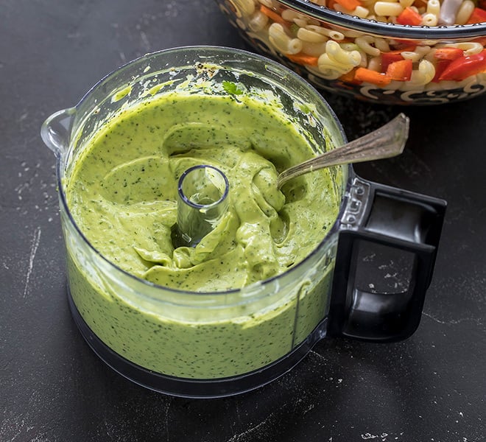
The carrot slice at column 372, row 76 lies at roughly 0.870 m from the camera.
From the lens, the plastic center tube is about 0.829 m away.
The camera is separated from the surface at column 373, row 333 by 0.808 m.
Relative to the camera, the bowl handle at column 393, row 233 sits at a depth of 0.742 m.
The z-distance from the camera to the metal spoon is 0.746 m.
